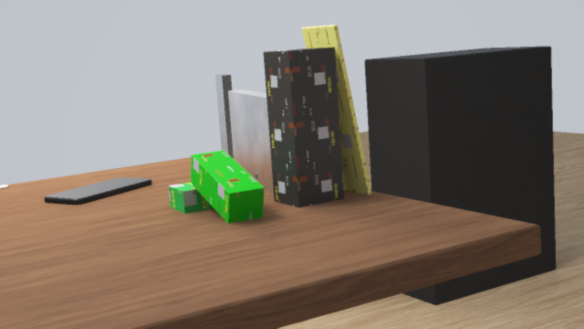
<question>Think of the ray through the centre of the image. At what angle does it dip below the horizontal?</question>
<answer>Approximately 9°.</answer>
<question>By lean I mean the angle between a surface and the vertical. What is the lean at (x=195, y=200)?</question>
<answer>Approximately 0°.</answer>
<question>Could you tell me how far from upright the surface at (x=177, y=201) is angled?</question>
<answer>Approximately 0°.</answer>
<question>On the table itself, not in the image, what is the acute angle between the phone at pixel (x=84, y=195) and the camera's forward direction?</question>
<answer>Approximately 33°.</answer>
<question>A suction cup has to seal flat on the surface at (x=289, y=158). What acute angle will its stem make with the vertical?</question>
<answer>Approximately 90°.</answer>
